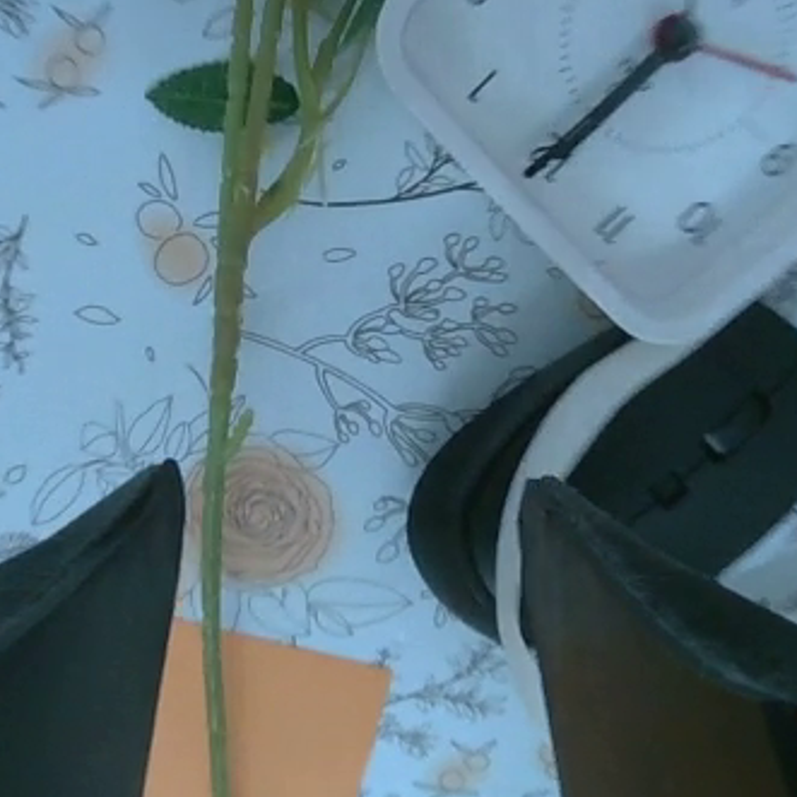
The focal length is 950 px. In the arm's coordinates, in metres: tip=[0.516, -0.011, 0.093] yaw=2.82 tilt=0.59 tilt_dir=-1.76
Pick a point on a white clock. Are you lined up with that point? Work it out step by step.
White clock: at (709, 39)
Going straight down, the gripper lands at: (381, 368)
Offset right in the picture ~ 0.058 m
Offset up in the picture ~ 0.071 m
Picture right, in the arm's axes = (cos(yaw), sin(yaw)) = (cos(2.82), sin(2.82)) = (-0.949, 0.316)
Picture up, in the arm's axes = (-sin(yaw), cos(yaw)) = (-0.316, -0.949)
Move = offset right * picture right + offset up * picture up = 0.058 * (-0.949, 0.316) + 0.071 * (-0.316, -0.949) = (-0.077, -0.049) m
New position = tip + move = (0.516, -0.011) + (-0.077, -0.049) = (0.439, -0.060) m
Distance to move = sqrt((-0.077)**2 + (-0.049)**2) = 0.091 m
Lined up (within 0.02 m)? 0.091 >= 0.02, so no
